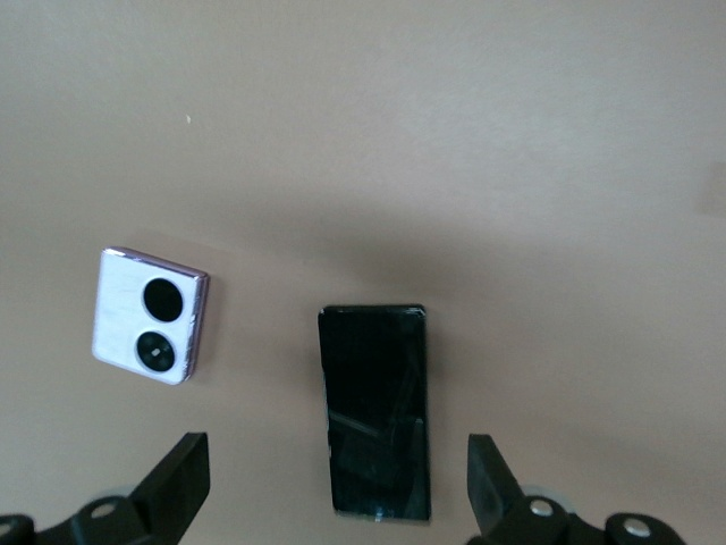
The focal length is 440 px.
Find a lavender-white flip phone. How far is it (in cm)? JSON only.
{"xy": [149, 317], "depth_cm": 30.8}
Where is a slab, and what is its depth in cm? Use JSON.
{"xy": [376, 409], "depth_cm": 29.8}
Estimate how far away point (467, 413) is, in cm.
29.9
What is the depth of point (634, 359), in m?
0.271
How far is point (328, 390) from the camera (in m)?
0.301
